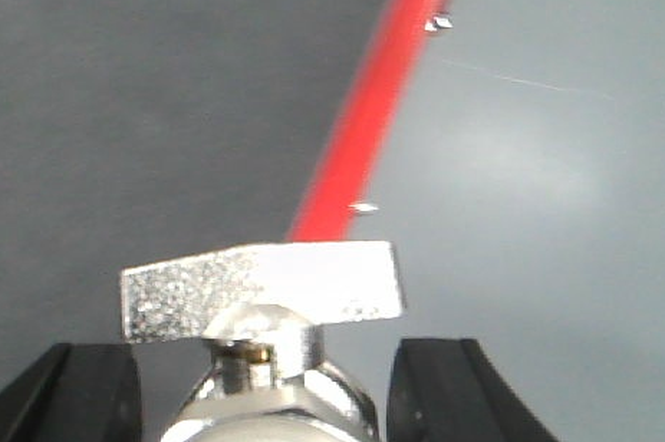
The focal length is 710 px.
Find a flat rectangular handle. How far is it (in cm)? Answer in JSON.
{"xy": [263, 289], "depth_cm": 13.8}
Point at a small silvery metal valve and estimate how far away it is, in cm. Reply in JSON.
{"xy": [269, 434], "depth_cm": 9.5}
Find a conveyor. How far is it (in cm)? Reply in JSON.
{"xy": [28, 89], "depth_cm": 52.8}
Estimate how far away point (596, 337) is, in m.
1.048
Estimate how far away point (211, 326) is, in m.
0.134
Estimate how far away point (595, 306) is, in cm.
113.2
